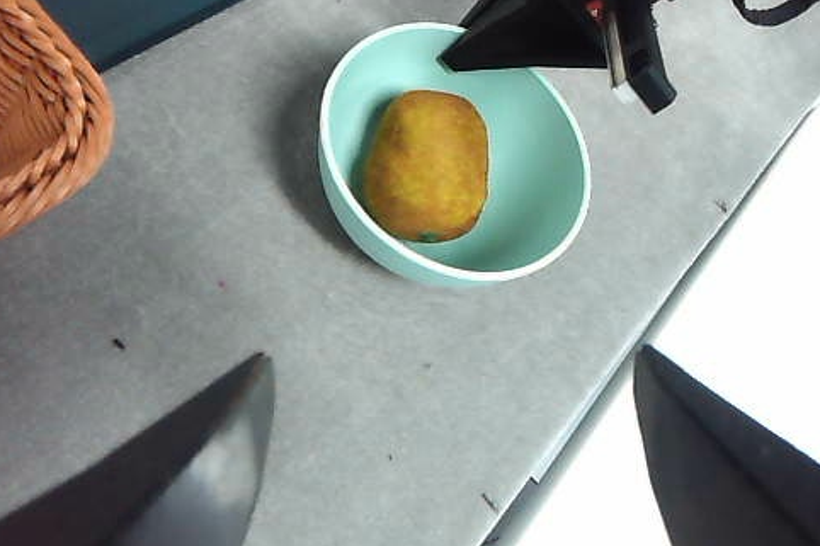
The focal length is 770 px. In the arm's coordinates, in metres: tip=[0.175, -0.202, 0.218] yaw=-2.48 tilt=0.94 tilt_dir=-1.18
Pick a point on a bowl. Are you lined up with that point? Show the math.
Bowl: pixel (540, 172)
Spot straight below the gripper: (276, 529)
Error right in the picture: about 0.099 m
Error up in the picture: about 0.150 m
Picture right, in the arm's axes = (cos(yaw), sin(yaw)) = (cos(-2.48), sin(-2.48)) = (-0.789, -0.614)
Picture up, in the arm's axes = (-sin(yaw), cos(yaw)) = (0.614, -0.789)
Move = error right * picture right + error up * picture up = 0.099 * (-0.789, -0.614) + 0.150 * (0.614, -0.789) = (0.014, -0.179) m
New position = tip + move = (0.175, -0.202) + (0.014, -0.179) = (0.189, -0.381) m
Distance to move = sqrt(0.014^2 + (-0.179)^2) = 0.180 m
Lined up (within 0.02 m)? 0.180 >= 0.02, so no
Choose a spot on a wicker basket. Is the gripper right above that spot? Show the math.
Wicker basket: pixel (7, 118)
Spot straight below the gripper: (276, 529)
Error right in the picture: about -0.115 m
Error up in the picture: about 0.125 m
Picture right, in the arm's axes = (cos(yaw), sin(yaw)) = (cos(-2.48), sin(-2.48)) = (-0.789, -0.614)
Picture up, in the arm's axes = (-sin(yaw), cos(yaw)) = (0.614, -0.789)
Move = error right * picture right + error up * picture up = -0.115 * (-0.789, -0.614) + 0.125 * (0.614, -0.789) = (0.167, -0.028) m
New position = tip + move = (0.175, -0.202) + (0.167, -0.028) = (0.342, -0.230) m
Distance to move = sqrt(0.167^2 + (-0.028)^2) = 0.169 m
Lined up (within 0.02 m)? 0.169 >= 0.02, so no
